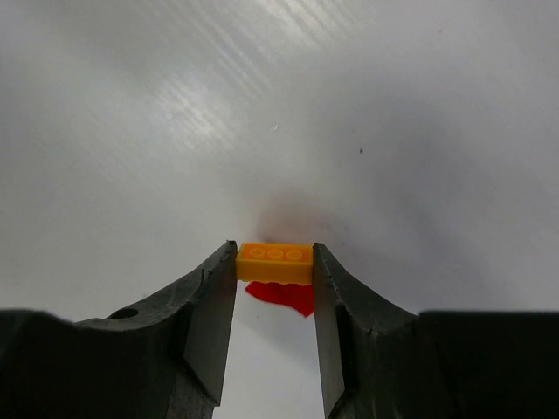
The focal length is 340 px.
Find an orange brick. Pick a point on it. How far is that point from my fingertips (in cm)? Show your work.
Where the fingertips would meet: pixel (274, 250), depth ≈ 14.9 cm
Orange brick: pixel (275, 263), depth ≈ 13.6 cm
Ahead = object depth − fingertip depth = 13.6 − 14.9 = -1.3 cm
Right of the fingertips ≈ 0.1 cm
Down from the fingertips ≈ 0.4 cm
Distance = √(ahead² + right² + down²) = √((-1.3)² + 0.1² + 0.4²) = 1.4 cm
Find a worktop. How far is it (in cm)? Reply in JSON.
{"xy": [175, 131], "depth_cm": 14.7}
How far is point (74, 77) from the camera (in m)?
0.143
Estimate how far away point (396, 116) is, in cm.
13.5
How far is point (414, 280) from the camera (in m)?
0.163
